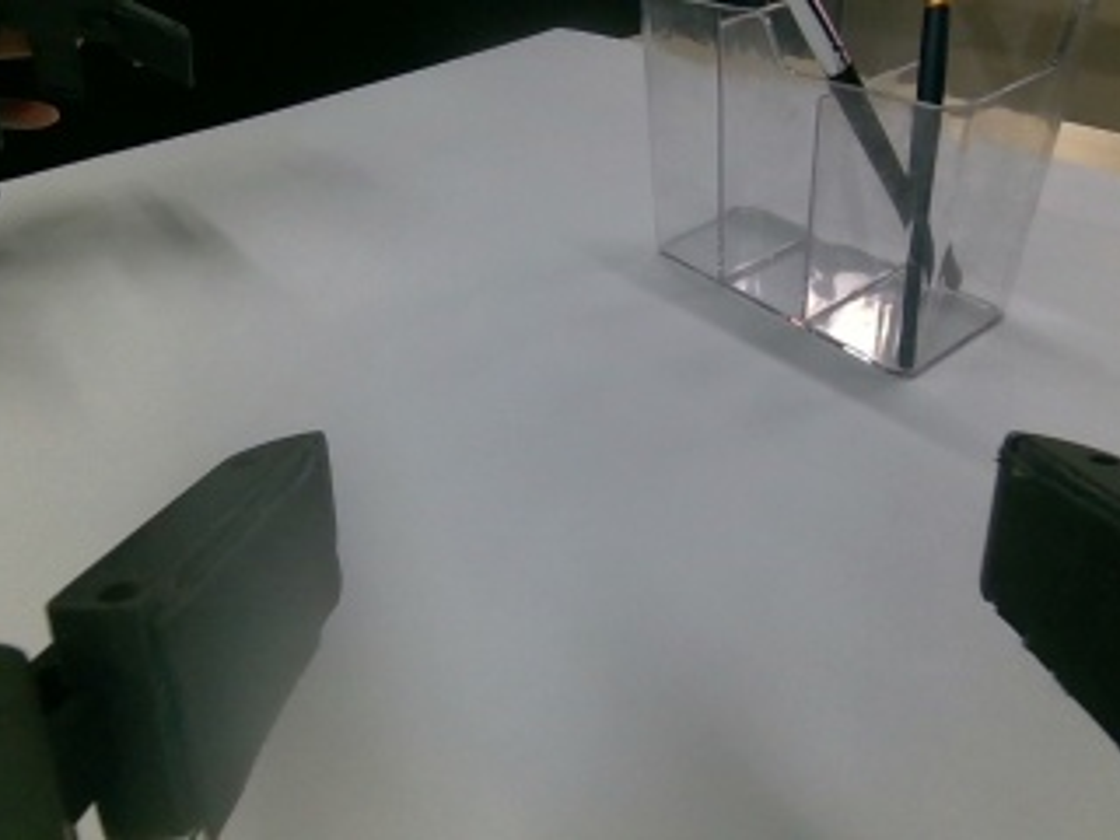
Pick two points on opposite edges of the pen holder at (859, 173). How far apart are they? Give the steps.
Actual size ≈ 13.3 cm
Edge pixels: (652, 189), (1041, 189)
Size in pixels = 1041 − 652 = 389 px
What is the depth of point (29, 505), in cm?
23.7
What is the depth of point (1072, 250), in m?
0.29
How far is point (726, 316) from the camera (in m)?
0.28
